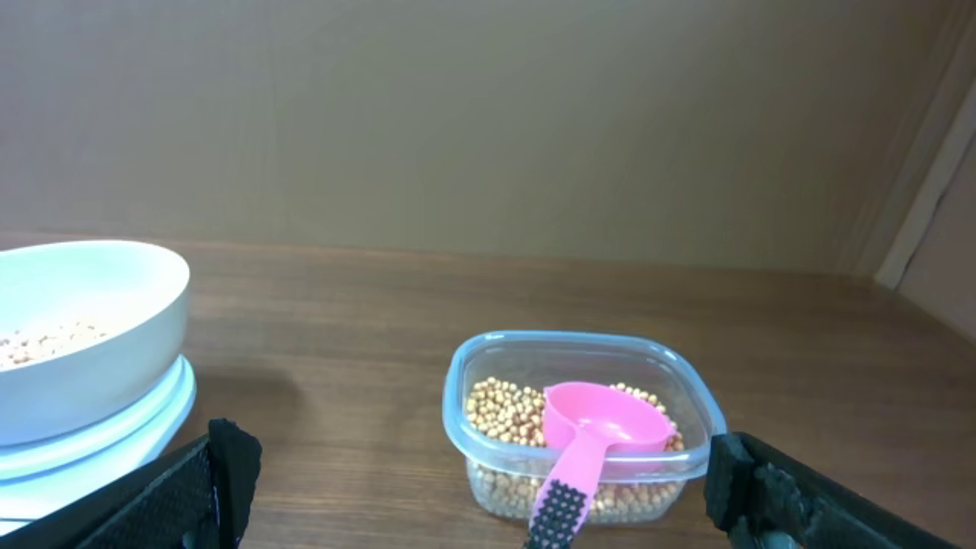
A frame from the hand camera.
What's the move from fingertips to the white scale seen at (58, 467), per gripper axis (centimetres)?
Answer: left by 24.0; down by 14.3; forward by 13.3
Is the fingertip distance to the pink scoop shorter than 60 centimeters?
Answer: Yes
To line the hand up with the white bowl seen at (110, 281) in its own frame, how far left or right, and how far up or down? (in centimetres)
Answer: left by 28.5; down by 8.9
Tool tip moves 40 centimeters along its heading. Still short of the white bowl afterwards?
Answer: No
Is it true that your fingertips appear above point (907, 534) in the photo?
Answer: Yes
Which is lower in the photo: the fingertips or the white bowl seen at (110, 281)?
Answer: The fingertips
